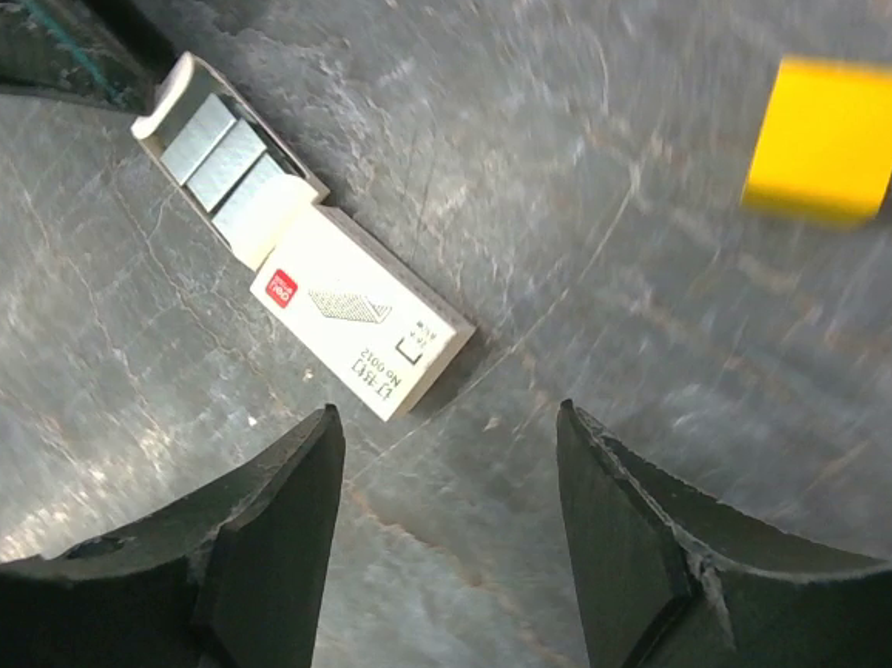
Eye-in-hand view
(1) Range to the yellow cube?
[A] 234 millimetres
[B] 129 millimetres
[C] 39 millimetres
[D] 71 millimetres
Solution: [B]
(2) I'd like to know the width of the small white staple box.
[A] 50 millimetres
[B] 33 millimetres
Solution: [B]
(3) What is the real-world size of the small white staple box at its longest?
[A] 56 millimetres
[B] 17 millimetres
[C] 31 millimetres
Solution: [A]
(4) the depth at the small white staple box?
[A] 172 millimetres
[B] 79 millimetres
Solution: [A]
